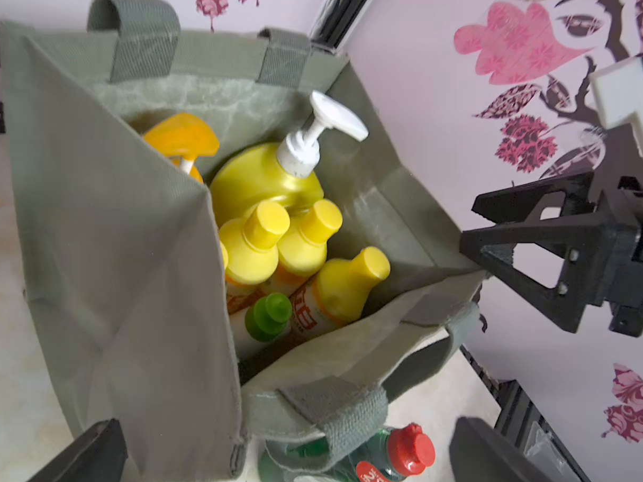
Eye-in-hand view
[request] What is the distance between the camera and the green cap?
A) 278mm B) 168mm
[reply] A)
[request] What lateral and vertical jog brings the TCP onto the line toward the bottle at [395, 455]?
A) right: 84mm, then up: 171mm B) left: 84mm, then up: 171mm C) left: 84mm, then down: 171mm D) right: 84mm, then down: 171mm
[reply] D)
[request] Is the white pump within a radius of 490mm around the gripper fingertips?
A) No B) Yes
[reply] B)
[request] In the direction the gripper is pointing, how far off is the bottle at [395, 455]?
A) 110mm B) 58mm
[reply] A)
[request] Sideways distance, fingertips to the green cap? No need to be exact.
[reply] left: 13mm
